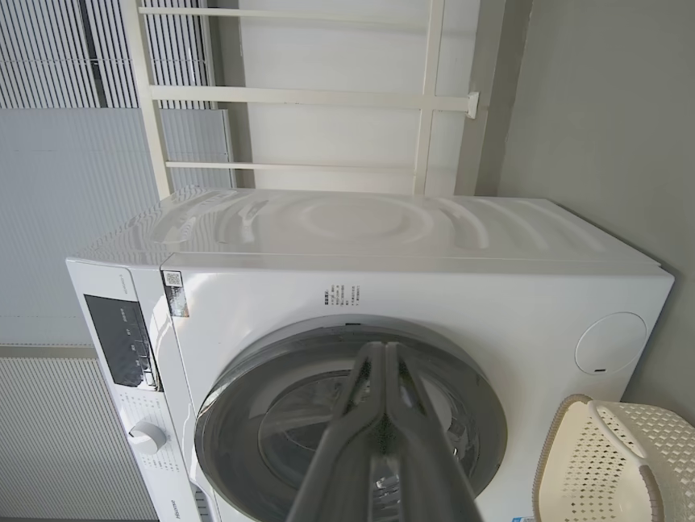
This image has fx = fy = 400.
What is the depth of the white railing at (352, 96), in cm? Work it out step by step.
Actual size ≈ 85.3 cm
Edges: (138, 98), (477, 96)
Apparent size = √((477 - 138)² + (98 - 96)²) = 339 px
Distance = focal length × actual size / apparent size = 400 × 85.3 / 339 = 100.6 cm
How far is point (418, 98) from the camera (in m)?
1.032
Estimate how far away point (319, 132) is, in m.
1.090
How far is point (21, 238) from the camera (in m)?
1.239
